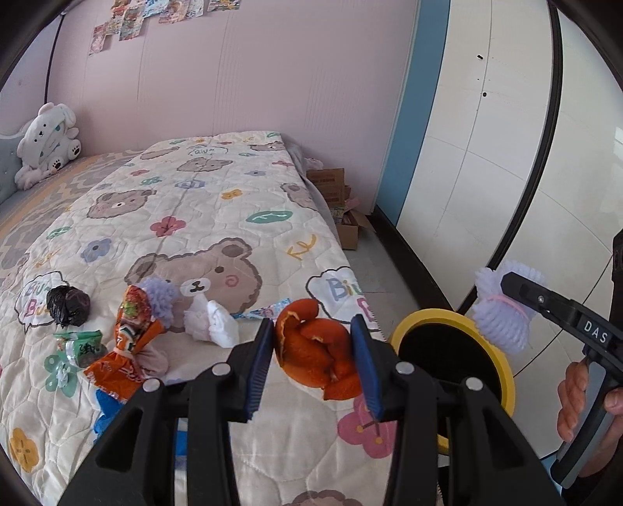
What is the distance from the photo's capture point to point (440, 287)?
103.1 cm

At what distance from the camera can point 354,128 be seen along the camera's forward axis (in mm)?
1414

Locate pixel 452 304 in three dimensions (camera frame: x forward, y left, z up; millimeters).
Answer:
(943, -642, -181)

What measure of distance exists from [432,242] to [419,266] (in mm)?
162

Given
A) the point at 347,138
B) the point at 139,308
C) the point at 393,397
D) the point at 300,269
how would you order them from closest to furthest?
the point at 393,397
the point at 139,308
the point at 300,269
the point at 347,138

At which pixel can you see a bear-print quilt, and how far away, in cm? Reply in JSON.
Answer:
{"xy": [201, 218], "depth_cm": 49.6}

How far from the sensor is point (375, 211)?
177.0 cm

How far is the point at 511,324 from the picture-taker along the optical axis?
0.413 feet

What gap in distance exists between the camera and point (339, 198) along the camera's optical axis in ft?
4.87

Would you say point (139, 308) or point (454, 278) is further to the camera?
point (454, 278)

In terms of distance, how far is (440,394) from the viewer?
6.5cm

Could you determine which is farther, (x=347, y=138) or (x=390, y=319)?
(x=347, y=138)

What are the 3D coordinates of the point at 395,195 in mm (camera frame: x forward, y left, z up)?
(1478, -558, 457)

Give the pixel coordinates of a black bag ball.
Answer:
(67, 306)

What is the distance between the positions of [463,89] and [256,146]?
3.678 ft

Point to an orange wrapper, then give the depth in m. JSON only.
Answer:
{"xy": [125, 350], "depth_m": 0.166}

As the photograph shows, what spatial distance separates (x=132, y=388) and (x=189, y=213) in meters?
0.44

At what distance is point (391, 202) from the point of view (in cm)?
152.2

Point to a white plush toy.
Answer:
(47, 144)

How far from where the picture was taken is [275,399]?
0.707 ft

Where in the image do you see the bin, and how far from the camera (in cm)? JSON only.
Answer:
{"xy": [428, 322], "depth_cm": 39.7}

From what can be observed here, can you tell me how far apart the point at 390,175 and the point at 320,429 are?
1642mm

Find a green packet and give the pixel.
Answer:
(80, 346)
